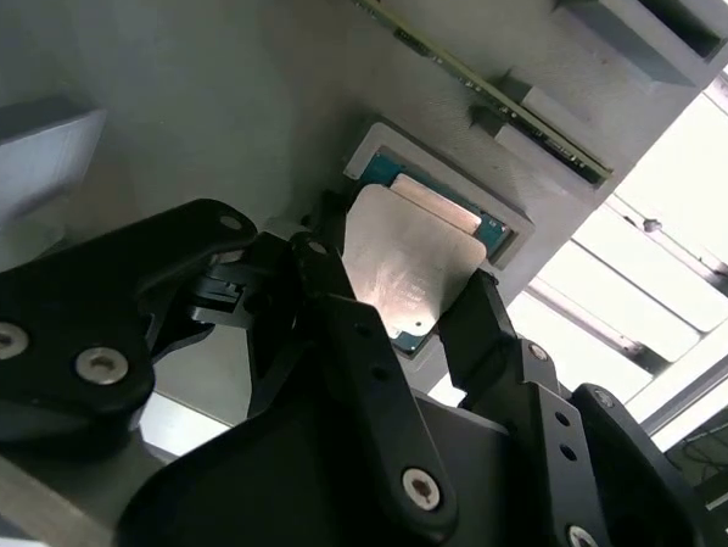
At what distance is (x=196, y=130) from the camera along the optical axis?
0.469ft

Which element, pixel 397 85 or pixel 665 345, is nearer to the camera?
pixel 397 85

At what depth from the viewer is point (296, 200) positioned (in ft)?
0.50

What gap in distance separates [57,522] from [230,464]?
0.02 metres

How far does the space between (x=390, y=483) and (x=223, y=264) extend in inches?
2.38

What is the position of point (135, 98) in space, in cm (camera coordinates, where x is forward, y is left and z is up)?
(13.9, 6.6, 5.1)

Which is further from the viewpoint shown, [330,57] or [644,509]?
[330,57]

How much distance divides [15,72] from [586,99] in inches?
6.39

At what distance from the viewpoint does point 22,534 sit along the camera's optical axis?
54 millimetres

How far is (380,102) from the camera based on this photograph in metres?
0.14

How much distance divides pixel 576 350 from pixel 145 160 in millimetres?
167

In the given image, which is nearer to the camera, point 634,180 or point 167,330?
point 167,330

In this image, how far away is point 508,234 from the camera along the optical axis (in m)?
0.14

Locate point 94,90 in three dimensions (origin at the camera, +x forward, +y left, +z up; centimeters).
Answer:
(13.8, 7.7, 5.2)

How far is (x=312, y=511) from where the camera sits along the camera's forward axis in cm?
6.1

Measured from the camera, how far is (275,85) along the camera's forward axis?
0.14 metres

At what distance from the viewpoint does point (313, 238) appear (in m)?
0.12

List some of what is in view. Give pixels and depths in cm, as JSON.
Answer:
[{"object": "cpu", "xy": [414, 252], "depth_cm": 14.0}]
